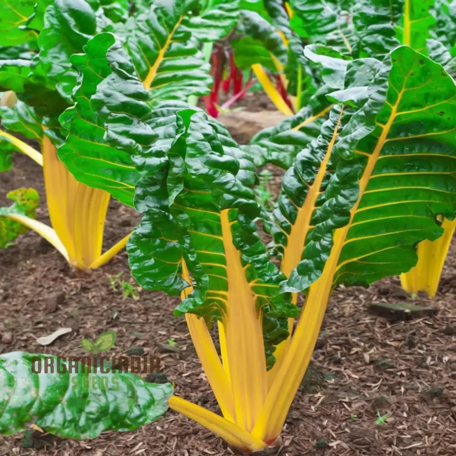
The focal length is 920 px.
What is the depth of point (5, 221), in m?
1.233
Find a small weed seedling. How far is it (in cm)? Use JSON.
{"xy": [124, 287], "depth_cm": 115.3}
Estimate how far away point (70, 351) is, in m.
1.019
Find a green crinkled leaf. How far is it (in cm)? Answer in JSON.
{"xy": [196, 221], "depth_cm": 80.9}
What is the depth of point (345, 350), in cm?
100.7
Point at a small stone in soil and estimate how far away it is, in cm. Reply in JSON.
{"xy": [401, 310], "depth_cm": 106.0}
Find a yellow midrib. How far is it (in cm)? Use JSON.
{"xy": [310, 317], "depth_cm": 83.1}
